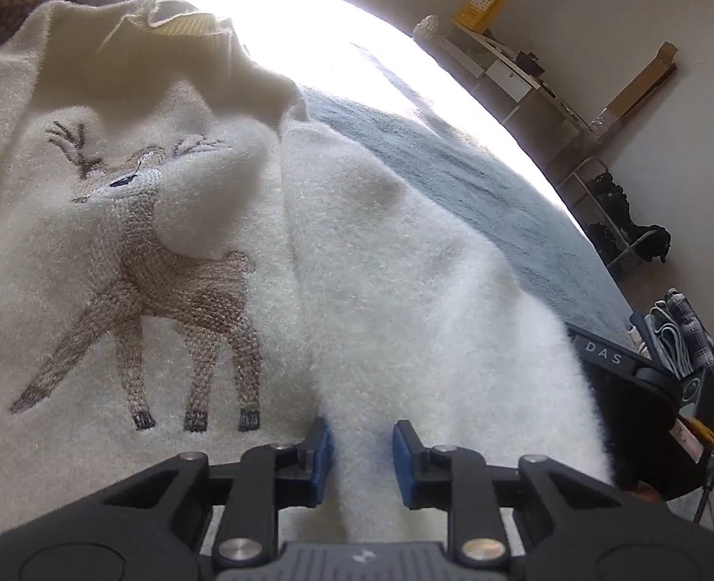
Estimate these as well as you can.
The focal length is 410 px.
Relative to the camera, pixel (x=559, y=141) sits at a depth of 66 in.
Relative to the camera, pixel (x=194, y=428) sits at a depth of 5 in.
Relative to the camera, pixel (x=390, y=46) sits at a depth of 33 in.
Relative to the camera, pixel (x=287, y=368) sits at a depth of 6 in.
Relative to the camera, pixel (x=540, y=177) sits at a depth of 32 in.
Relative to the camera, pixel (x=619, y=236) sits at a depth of 54 in.
